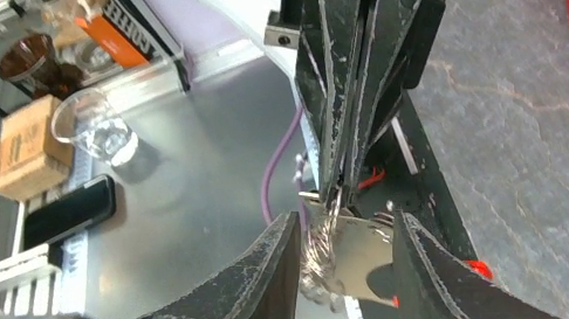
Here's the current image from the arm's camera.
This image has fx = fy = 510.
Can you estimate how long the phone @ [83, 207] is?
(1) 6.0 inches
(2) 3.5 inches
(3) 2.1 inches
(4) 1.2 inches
(1) 6.0 inches
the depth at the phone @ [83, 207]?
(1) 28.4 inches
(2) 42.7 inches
(1) 28.4 inches
